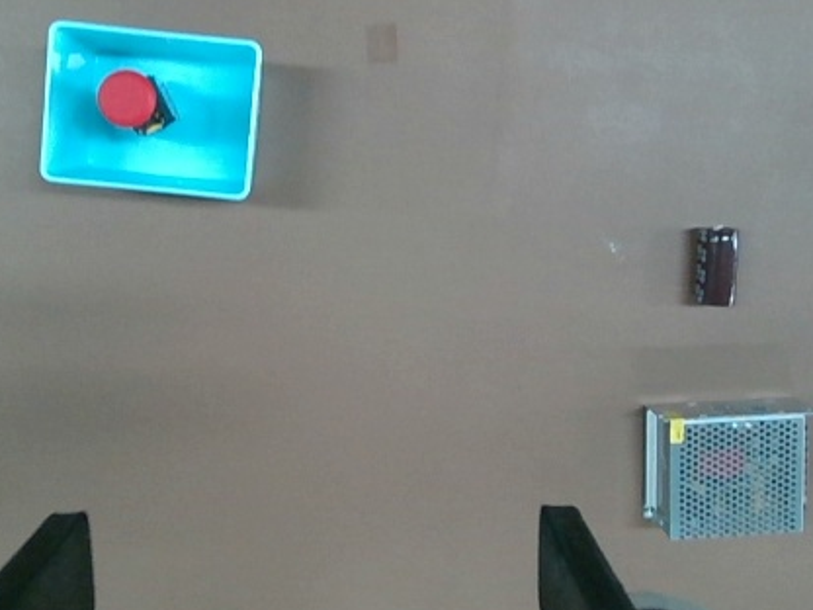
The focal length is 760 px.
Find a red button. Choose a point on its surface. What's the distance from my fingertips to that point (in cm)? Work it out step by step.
Where the fingertips would meet: at (320, 527), depth ≈ 16.4 cm
Red button: at (129, 94), depth ≈ 50.3 cm
Forward = object depth - fingertip depth = 50.3 - 16.4 = 33.9 cm
Right of the fingertips ≈ -14.8 cm
Down from the fingertips ≈ -16.0 cm
Distance = sqrt(forward^2 + right^2 + down^2) = sqrt(33.9^2 + (-14.8)^2 + (-16.0)^2) = 40.3 cm
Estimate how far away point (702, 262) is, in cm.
60.5
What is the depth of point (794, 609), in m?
0.645
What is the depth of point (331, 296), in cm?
60.5
